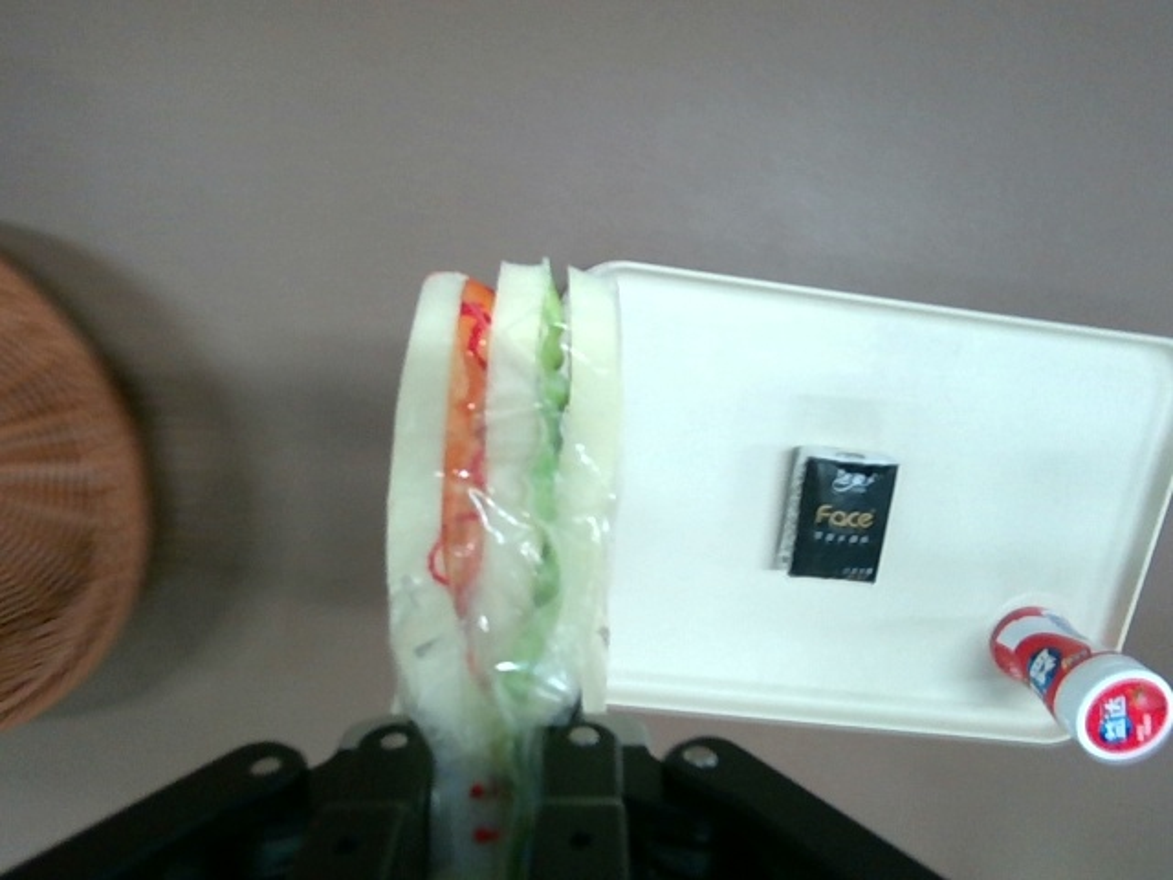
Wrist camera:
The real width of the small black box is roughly 54 mm.
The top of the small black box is 36 mm above the tabletop.
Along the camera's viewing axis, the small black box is 391 mm out.
